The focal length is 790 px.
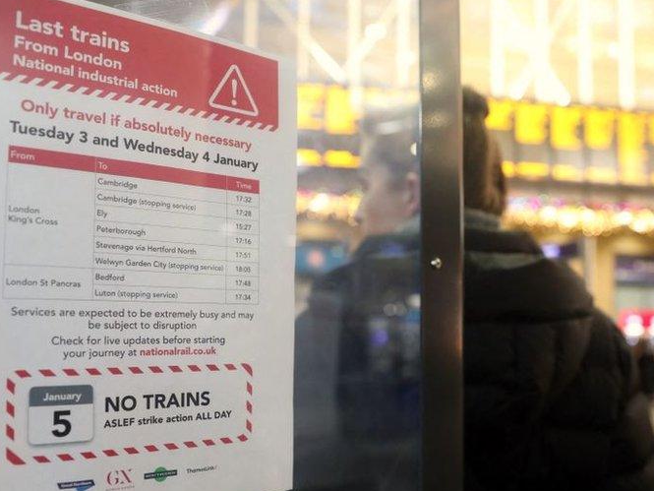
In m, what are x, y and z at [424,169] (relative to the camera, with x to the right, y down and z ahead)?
(0.16, -0.13, 1.33)

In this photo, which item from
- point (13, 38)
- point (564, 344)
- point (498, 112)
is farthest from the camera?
point (498, 112)

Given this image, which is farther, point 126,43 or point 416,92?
point 416,92

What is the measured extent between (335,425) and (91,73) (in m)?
0.70

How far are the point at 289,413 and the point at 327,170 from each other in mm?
410

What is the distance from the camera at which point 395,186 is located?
1.40m

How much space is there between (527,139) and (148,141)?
13.1 metres

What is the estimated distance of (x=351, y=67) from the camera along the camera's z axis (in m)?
1.41

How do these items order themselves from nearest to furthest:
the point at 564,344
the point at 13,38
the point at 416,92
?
the point at 13,38, the point at 416,92, the point at 564,344

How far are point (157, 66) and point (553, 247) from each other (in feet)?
21.4

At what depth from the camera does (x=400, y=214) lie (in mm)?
1375

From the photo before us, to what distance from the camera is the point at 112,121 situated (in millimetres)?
1069

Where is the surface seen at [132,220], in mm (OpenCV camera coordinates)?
(-259, -33, 1074)

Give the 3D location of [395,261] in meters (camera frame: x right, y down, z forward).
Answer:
(0.12, 0.03, 1.38)

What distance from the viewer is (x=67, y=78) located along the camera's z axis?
1.05 m

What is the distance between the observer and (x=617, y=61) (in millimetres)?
15516

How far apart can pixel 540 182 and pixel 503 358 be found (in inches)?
502

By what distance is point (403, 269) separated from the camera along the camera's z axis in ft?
4.49

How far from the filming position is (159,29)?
113 cm

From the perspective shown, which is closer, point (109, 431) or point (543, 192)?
point (109, 431)

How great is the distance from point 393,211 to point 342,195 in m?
0.10

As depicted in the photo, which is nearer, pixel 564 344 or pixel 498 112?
pixel 564 344

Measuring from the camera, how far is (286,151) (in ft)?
4.00
